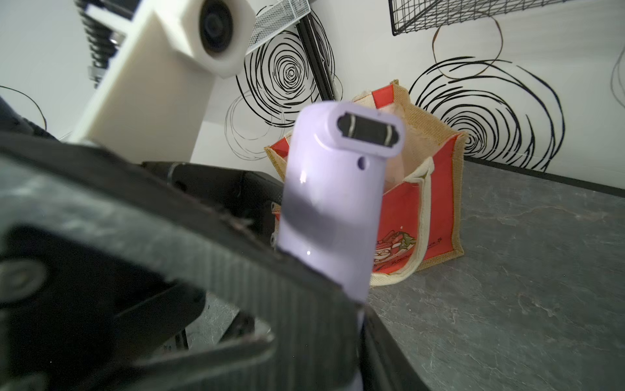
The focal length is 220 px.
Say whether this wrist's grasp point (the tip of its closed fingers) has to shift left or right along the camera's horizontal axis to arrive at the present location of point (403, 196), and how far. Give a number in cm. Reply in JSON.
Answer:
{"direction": "right", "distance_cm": 10.7}

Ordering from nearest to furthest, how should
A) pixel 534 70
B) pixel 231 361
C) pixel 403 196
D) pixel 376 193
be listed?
1. pixel 231 361
2. pixel 376 193
3. pixel 403 196
4. pixel 534 70

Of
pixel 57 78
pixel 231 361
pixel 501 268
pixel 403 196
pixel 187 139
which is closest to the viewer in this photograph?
pixel 231 361

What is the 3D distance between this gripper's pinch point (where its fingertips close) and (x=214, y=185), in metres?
0.074

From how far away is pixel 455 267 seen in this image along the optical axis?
0.365m

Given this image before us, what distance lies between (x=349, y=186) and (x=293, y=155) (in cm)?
2.1

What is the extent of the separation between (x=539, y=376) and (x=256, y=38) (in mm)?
765

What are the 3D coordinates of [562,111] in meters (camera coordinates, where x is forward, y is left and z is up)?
(0.368, -0.434, 0.131)

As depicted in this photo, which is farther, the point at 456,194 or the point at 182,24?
the point at 456,194

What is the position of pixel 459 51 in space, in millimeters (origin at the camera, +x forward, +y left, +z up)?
(434, -305, 265)

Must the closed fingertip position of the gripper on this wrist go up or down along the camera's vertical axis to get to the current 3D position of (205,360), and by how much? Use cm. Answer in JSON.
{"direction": "up", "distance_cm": 1.8}

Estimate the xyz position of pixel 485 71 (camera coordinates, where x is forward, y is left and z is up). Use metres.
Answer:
(0.418, -0.346, 0.221)

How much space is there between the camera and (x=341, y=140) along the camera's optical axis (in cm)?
6.4

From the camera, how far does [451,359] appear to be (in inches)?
11.55

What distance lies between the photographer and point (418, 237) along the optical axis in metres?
0.256

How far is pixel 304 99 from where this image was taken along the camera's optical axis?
29.48 inches

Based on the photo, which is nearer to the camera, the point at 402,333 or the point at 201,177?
the point at 201,177

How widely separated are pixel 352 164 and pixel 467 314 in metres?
0.376

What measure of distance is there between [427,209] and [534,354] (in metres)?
0.222

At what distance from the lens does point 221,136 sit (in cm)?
63.9

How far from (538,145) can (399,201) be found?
39.7 centimetres

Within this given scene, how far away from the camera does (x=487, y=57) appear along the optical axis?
40.4 centimetres

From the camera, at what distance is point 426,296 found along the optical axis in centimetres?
35.4

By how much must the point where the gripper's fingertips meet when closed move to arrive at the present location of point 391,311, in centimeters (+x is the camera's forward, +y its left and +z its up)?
(26.4, -14.0, -12.9)

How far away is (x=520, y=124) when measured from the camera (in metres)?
0.423

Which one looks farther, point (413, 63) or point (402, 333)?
point (413, 63)

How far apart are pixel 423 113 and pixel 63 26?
66.5cm
